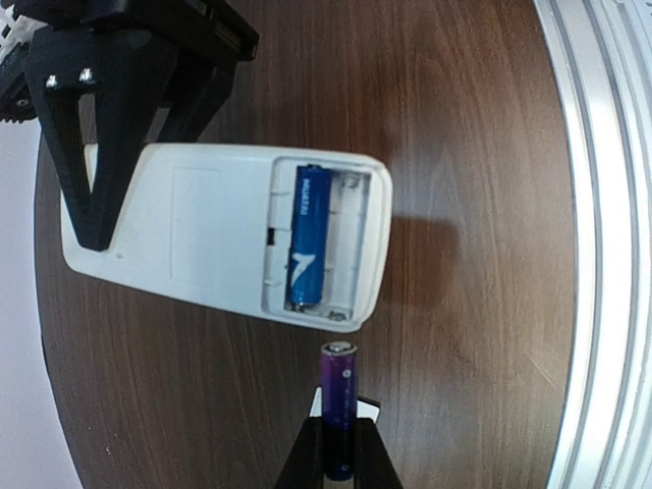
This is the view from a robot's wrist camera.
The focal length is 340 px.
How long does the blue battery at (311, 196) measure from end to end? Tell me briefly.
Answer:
Probably 0.042 m.
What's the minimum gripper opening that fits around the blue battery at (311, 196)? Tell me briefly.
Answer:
I'd estimate 0.010 m.
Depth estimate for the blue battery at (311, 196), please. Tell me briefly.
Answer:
The blue battery at (311, 196) sits about 0.097 m away.
